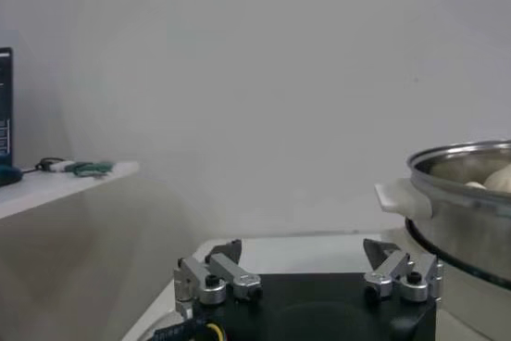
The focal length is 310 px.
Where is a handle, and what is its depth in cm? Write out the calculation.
Pixel: (401, 199)
Endpoints: (378, 198), (428, 198)
Size in pixels = 428 - 378 = 50 px
True size ≈ 4.7 cm
Depth = focal length * true size / size in pixels = 310 * 4.7 / 50 = 29.1 cm
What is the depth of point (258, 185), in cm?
69.5
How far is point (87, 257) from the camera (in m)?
0.784
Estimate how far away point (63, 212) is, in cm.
76.2
